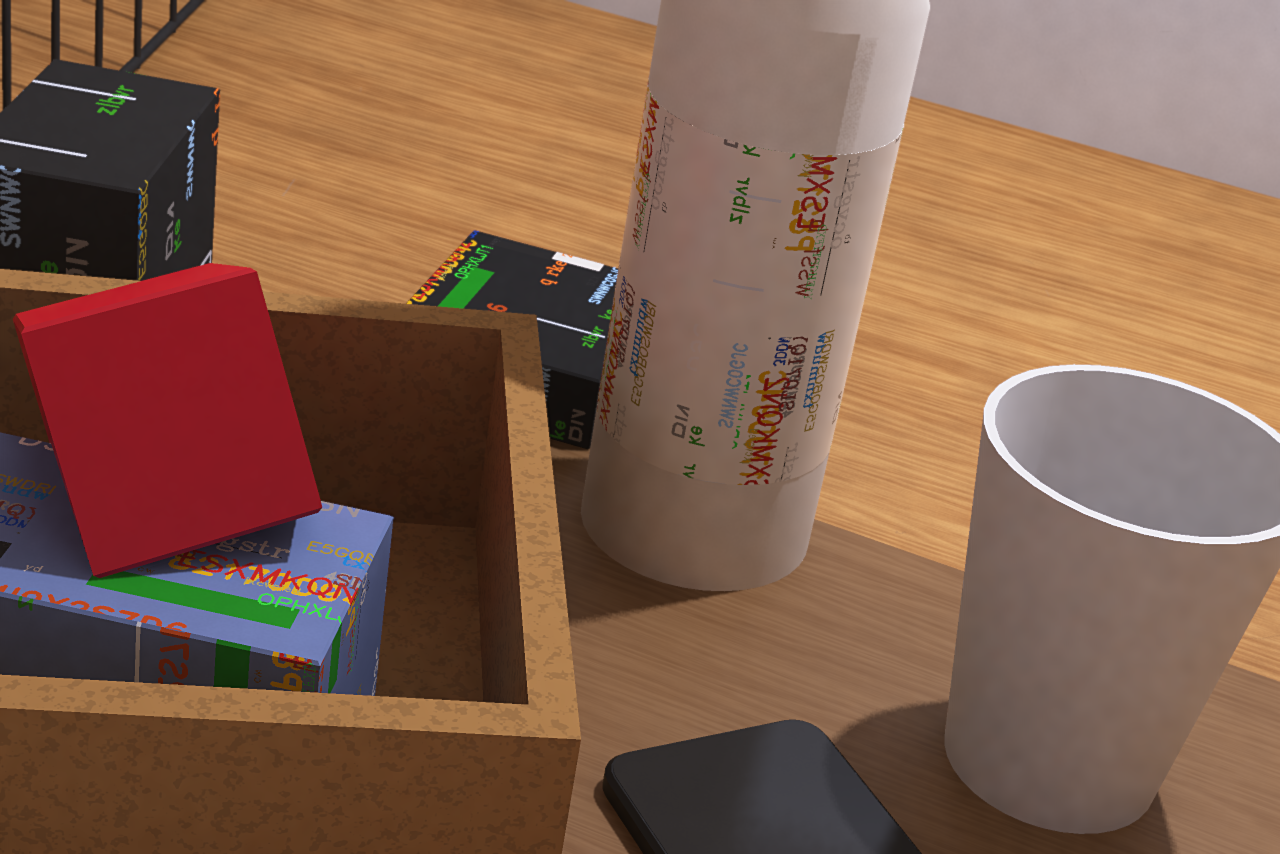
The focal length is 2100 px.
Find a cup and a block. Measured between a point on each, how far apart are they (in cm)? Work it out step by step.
Cup: pixel (1099, 595), depth ~ 53.3 cm
Block: pixel (168, 414), depth ~ 50.5 cm
Offset in the image plane ~ 23.5 cm
Depth offset = 53.3 - 50.5 = 2.8 cm
Straight-line distance = sqrt(offset in the image plane**2 + depth offset**2) = sqrt(23.5**2 + 2.8**2) = 23.7 cm
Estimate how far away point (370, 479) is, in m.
0.651
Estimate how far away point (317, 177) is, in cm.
87.9
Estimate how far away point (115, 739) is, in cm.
45.7
